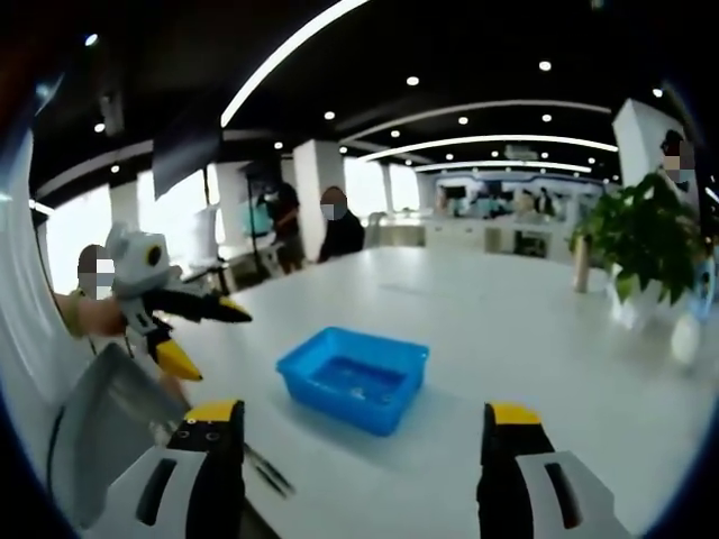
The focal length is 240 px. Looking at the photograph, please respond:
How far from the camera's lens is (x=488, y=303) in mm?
512

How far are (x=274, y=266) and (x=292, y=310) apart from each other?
2.004 meters

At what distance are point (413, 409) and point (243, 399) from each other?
0.239 metres

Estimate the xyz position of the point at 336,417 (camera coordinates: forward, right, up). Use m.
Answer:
(0.258, -0.031, -0.156)

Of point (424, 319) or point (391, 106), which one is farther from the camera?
point (391, 106)

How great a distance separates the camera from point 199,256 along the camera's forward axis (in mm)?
901

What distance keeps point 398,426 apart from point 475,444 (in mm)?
91

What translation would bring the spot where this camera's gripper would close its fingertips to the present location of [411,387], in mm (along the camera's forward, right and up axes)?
(126, 52, -52)

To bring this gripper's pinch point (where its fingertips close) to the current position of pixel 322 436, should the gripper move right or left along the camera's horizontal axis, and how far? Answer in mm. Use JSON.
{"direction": "left", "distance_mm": 49}

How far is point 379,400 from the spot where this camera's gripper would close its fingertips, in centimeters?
17.4

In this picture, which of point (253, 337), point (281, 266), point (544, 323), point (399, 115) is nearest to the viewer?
point (544, 323)

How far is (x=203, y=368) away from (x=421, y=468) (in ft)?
1.312

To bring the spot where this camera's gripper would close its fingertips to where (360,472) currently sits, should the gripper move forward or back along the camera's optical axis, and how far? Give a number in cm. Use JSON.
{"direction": "forward", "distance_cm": 5.7}

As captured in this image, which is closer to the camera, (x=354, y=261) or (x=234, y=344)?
(x=234, y=344)

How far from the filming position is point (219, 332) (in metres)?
0.505

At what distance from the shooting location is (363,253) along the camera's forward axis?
4.084ft

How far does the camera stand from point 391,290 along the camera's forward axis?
0.675m

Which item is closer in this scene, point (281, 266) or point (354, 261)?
point (354, 261)

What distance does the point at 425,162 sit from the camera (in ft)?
17.167

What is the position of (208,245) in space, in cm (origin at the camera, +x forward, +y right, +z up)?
(82.4, -63.3, 17.7)

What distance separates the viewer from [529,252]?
3.562m

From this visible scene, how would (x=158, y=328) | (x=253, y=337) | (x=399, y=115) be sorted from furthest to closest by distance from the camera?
(x=399, y=115) → (x=253, y=337) → (x=158, y=328)

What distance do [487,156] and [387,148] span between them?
94.63 inches

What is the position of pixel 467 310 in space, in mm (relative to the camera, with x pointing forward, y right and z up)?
(494, 235, -49)

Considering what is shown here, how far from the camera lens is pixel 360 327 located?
1.580 feet

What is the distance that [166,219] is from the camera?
2.705 metres

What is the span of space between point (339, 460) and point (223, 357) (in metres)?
0.323
